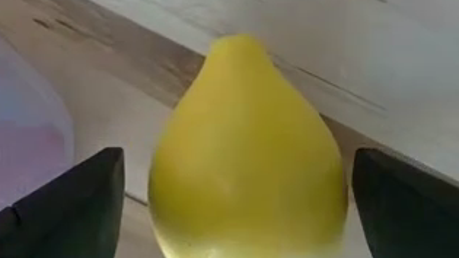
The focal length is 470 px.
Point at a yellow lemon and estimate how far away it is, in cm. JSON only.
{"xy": [245, 181], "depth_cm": 9.1}
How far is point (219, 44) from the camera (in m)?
0.108
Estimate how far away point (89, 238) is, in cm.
8.1
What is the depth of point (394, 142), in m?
0.121
